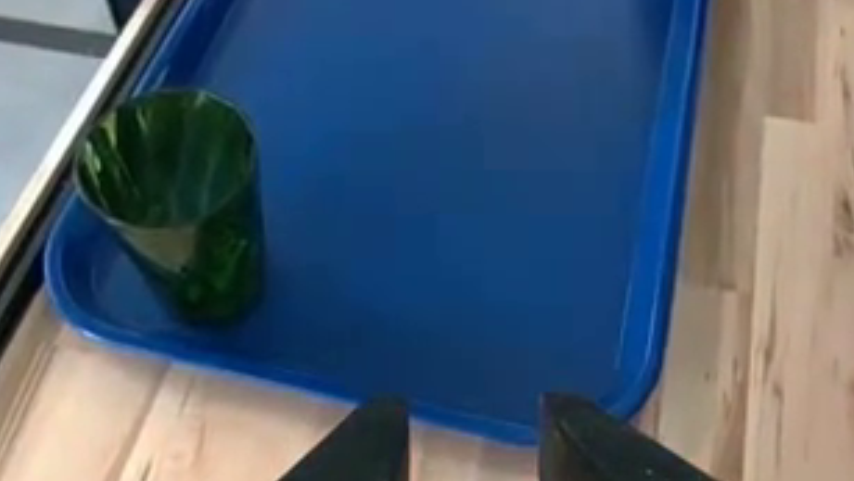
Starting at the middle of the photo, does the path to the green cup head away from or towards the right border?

away from

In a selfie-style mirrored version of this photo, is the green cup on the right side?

yes

